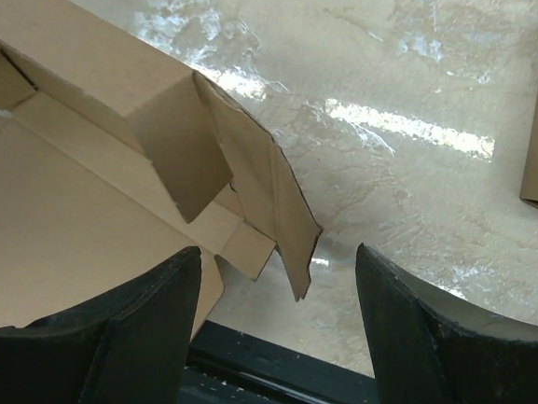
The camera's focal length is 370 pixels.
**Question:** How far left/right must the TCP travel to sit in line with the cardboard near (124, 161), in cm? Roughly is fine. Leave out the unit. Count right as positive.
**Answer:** -11

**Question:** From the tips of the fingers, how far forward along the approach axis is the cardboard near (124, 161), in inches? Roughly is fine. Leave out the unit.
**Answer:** 4

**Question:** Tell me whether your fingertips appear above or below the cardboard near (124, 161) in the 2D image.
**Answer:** below

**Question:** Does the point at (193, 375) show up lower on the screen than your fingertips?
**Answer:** yes

